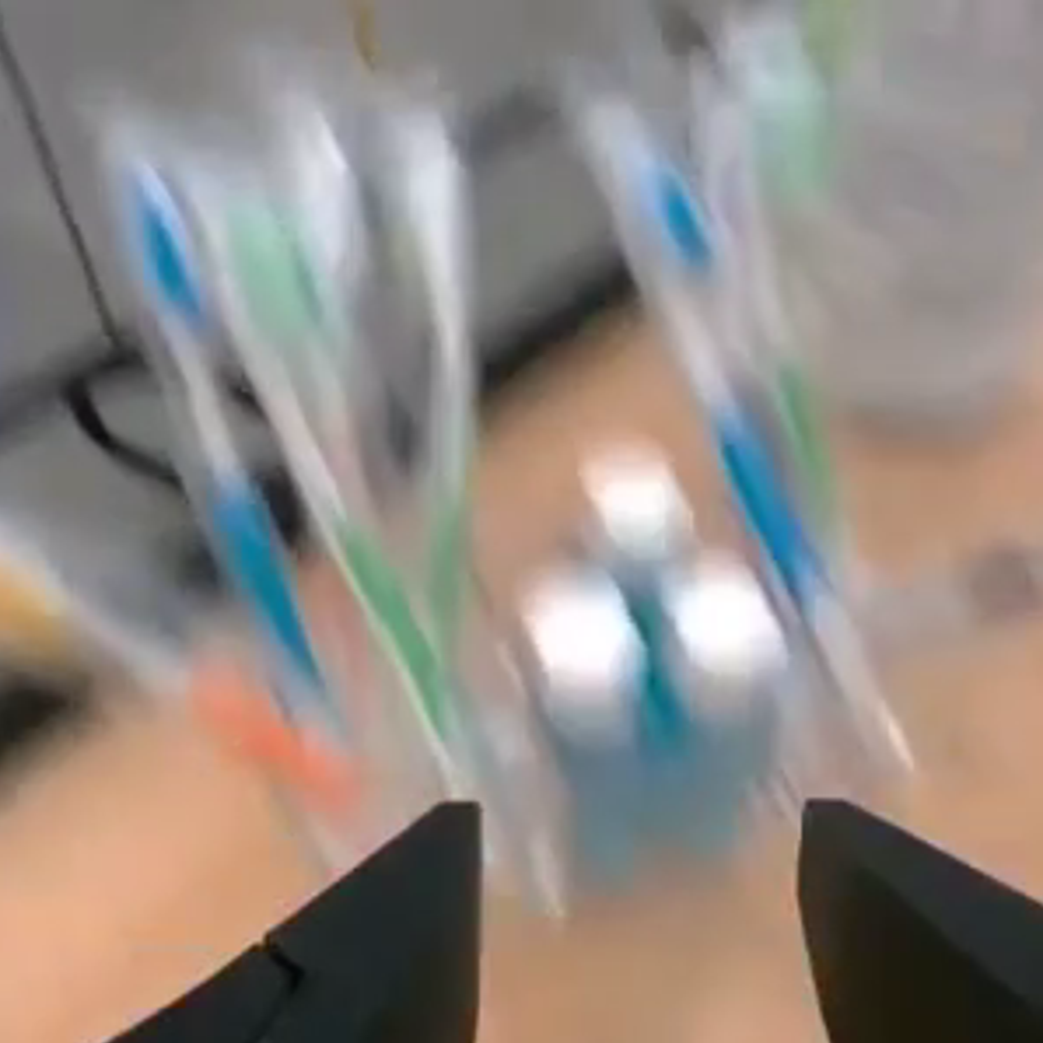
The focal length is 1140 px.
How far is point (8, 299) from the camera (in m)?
1.768
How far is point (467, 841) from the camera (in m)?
0.096
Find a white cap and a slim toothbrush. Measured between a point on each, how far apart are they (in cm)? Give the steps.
White cap: at (726, 628), depth ≈ 23.8 cm
Slim toothbrush: at (666, 229), depth ≈ 21.7 cm
Difference across the image ≈ 7.8 cm
Depth difference = 23.8 − 21.7 = 2.1 cm
Total distance = √(difference across the image² + depth difference²) = √(7.8² + 2.1²) = 8.1 cm
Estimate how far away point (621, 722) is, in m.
0.241
